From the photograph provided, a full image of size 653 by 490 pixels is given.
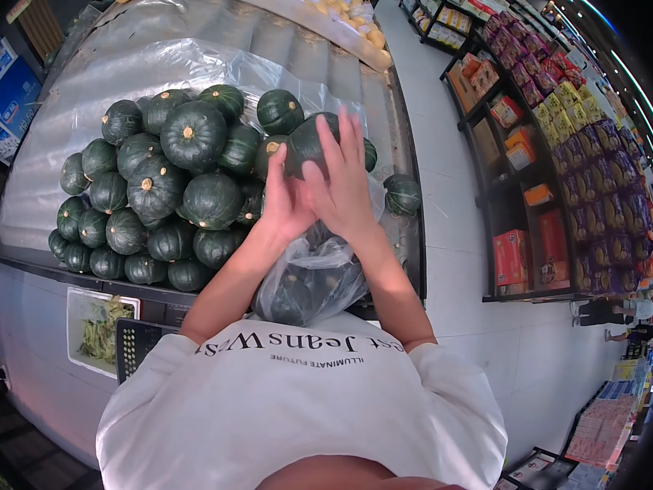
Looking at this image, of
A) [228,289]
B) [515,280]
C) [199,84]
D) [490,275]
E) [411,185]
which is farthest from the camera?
[490,275]

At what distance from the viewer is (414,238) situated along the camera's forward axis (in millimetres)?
536

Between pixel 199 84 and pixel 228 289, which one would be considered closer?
pixel 228 289

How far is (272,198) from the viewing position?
12.18 inches

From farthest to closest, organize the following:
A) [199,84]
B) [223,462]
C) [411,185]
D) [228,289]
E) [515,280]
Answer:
[515,280], [411,185], [199,84], [228,289], [223,462]

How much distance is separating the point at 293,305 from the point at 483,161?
206.9cm

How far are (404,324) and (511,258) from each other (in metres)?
1.544

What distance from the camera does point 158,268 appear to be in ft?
1.259

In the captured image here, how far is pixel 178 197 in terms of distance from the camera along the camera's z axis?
12.85 inches

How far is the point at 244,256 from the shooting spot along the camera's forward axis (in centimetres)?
32.4

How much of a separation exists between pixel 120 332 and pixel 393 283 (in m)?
1.054

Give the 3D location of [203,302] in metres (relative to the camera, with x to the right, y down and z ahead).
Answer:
(-0.171, 0.080, 0.313)

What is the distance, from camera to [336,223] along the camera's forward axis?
0.953ft

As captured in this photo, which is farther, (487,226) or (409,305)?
(487,226)

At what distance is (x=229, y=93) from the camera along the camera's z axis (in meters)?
0.352

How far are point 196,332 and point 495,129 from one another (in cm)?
221.0

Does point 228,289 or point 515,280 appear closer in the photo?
point 228,289

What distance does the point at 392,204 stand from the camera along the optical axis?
0.508 m

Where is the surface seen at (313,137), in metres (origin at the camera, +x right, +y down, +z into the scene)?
(-0.012, -0.122, 0.266)

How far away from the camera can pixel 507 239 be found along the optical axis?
4.642 feet

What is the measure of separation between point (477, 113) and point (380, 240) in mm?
2187

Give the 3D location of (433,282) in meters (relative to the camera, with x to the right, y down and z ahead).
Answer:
(0.764, 0.256, 1.659)

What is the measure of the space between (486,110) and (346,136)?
2.146 metres
